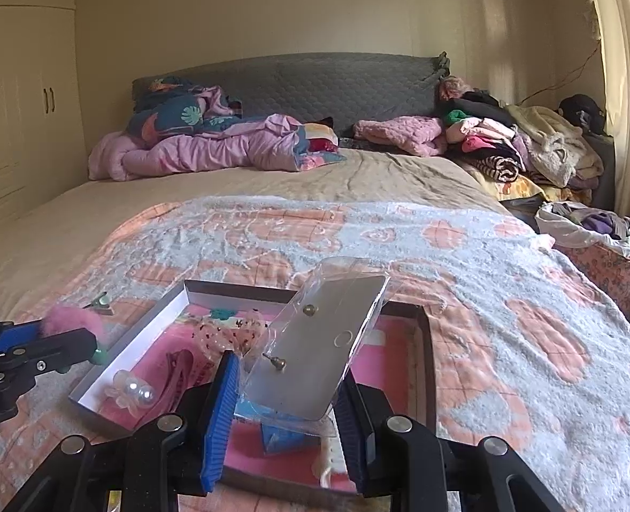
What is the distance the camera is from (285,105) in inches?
74.39

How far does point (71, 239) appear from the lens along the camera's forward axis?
0.683 metres

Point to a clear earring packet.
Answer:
(314, 350)

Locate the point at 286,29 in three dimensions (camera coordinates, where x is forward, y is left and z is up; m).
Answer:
(1.848, 0.153, 1.549)

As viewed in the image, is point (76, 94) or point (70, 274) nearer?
point (70, 274)

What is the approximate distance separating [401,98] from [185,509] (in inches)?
81.49

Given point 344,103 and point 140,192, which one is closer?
point 140,192

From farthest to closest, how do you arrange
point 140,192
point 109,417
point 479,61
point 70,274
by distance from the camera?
1. point 479,61
2. point 140,192
3. point 70,274
4. point 109,417

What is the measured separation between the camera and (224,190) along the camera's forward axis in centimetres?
99.2

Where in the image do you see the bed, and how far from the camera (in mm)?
(527,314), 381 mm

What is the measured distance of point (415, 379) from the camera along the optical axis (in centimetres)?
28.9

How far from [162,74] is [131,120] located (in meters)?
1.010

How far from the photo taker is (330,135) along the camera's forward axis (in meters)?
1.781

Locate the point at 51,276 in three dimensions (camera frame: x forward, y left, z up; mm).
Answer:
(492, 516, -31)

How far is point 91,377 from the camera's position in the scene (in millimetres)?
238

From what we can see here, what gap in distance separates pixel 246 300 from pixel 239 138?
1.067 m

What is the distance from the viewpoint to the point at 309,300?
142mm

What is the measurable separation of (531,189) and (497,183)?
200mm

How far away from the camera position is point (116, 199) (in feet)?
3.349
